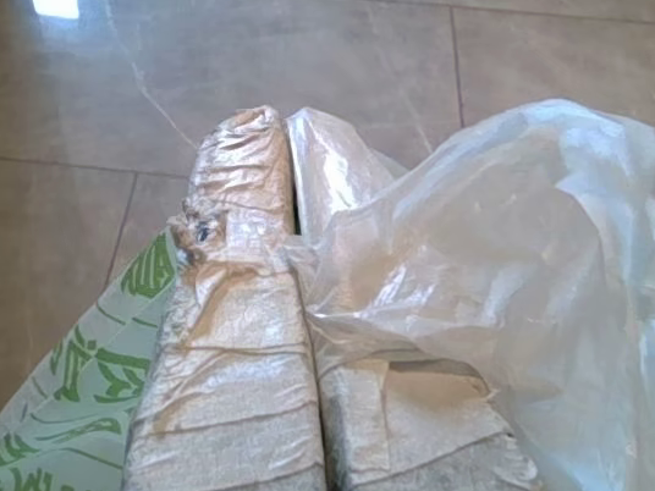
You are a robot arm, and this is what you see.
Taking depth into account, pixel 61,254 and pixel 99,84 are 0.298 metres apart.
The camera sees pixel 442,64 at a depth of 1.167 metres.
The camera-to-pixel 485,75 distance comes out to 1.164 metres.
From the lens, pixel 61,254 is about 0.891 metres away.
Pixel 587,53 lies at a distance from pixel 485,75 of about 0.172 metres.
